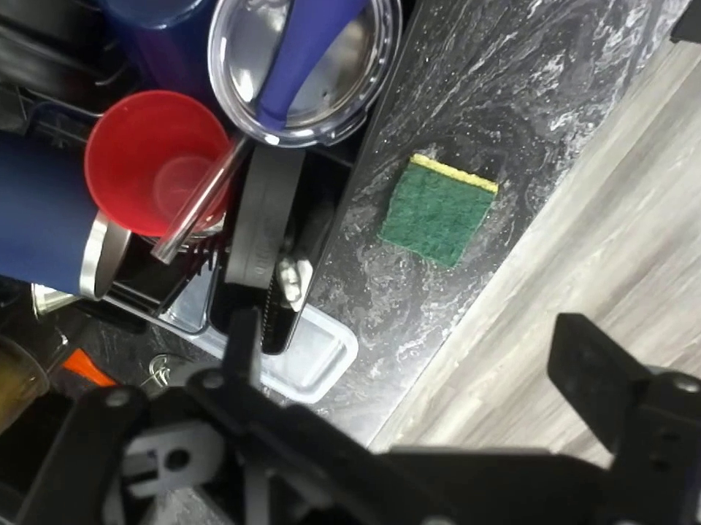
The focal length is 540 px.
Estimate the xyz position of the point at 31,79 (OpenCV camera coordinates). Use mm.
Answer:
(-154, -89, 249)

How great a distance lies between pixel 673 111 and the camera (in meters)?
1.189

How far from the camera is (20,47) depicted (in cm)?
23.5

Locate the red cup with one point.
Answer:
(152, 157)

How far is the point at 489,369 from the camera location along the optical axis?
1786 millimetres

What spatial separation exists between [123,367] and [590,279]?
1.212m

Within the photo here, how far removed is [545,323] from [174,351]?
1209 millimetres

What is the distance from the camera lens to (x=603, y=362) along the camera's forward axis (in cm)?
13.9

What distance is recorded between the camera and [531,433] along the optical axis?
6.281 ft

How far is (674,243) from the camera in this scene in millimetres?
1374

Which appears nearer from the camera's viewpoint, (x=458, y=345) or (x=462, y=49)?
(x=462, y=49)

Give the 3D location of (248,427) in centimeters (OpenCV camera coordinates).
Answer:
(-1.8, 2.9, 9.3)

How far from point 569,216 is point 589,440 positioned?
88.7 centimetres

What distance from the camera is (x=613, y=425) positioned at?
135 mm

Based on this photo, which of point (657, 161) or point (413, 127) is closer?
point (413, 127)

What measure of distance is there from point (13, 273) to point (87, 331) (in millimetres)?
412

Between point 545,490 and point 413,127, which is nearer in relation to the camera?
point 545,490

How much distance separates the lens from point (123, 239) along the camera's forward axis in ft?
1.204
